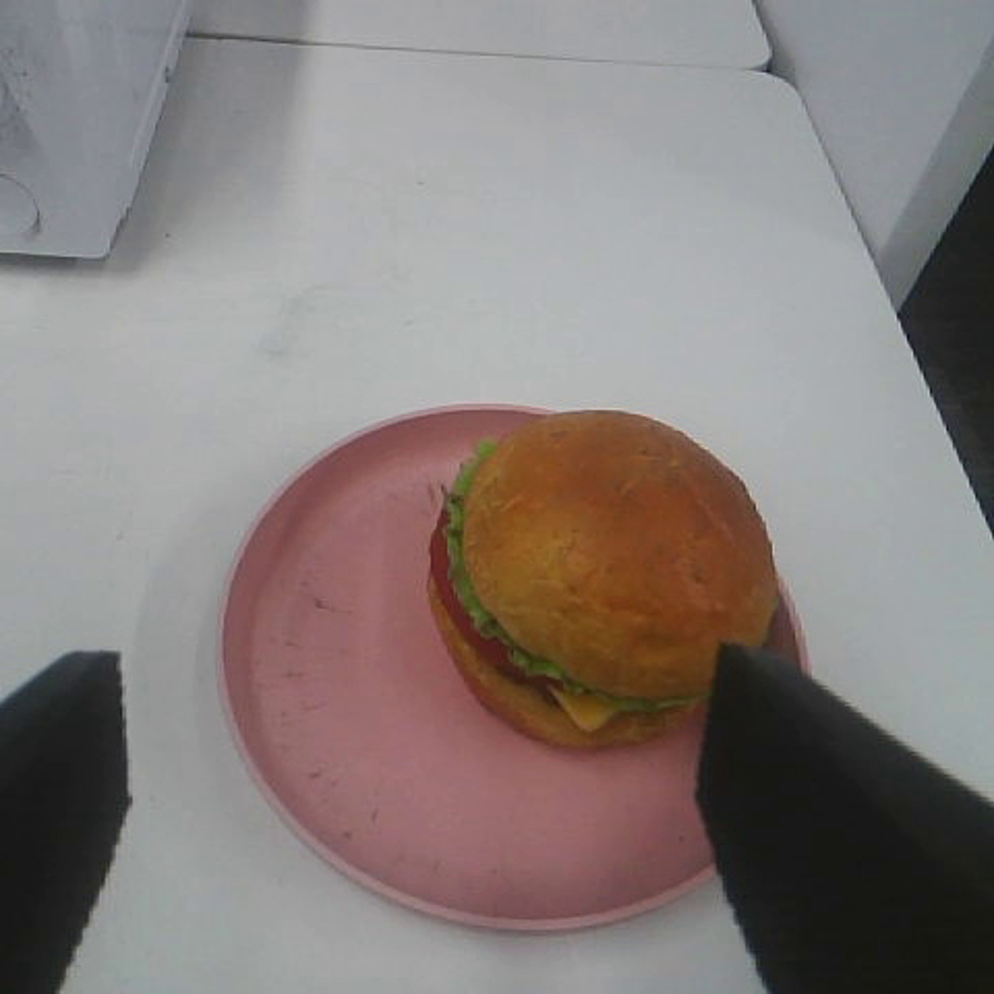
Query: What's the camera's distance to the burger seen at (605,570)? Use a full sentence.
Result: Along the camera's viewing axis, the burger seen at (605,570) is 30.9 centimetres out.
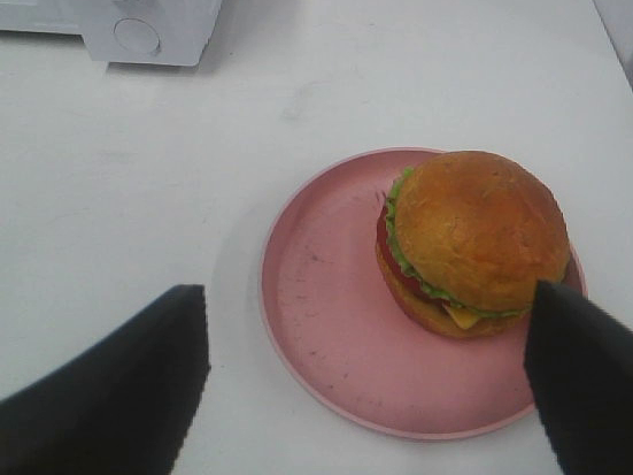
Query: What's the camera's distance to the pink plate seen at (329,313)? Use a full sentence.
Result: Along the camera's viewing axis, the pink plate seen at (329,313) is 37.9 centimetres out.
